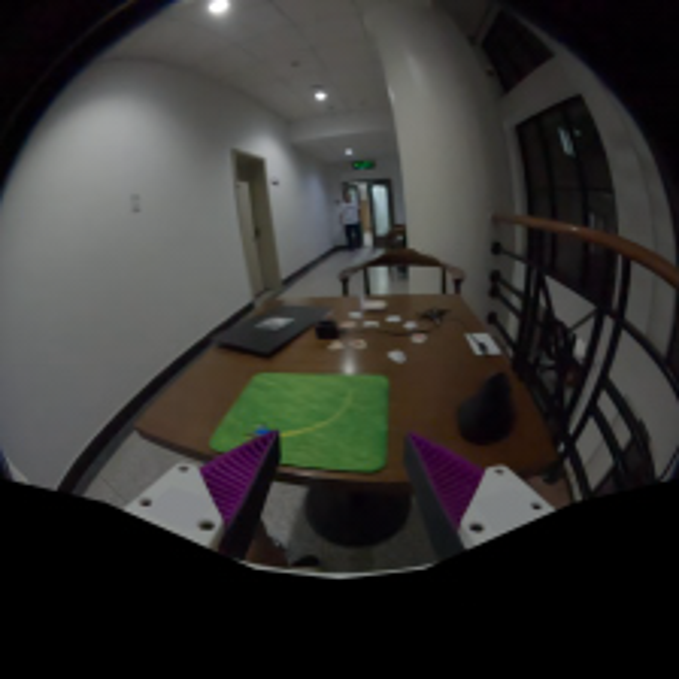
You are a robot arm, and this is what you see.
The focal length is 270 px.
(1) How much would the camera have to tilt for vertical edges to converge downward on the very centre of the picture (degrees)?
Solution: 64
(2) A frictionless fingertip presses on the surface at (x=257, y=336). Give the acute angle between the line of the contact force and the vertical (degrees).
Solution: 1
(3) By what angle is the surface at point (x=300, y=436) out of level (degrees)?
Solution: 0
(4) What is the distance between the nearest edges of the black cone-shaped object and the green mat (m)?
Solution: 0.10
